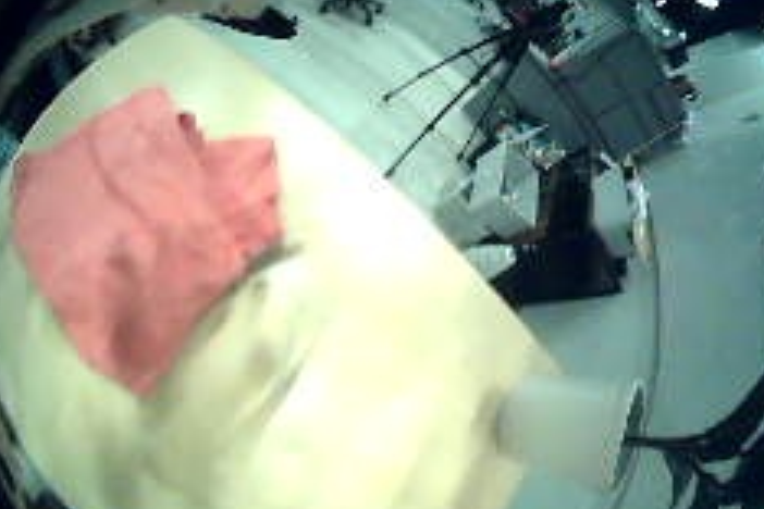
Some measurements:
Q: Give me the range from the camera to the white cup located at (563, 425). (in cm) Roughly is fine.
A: About 27 centimeters.
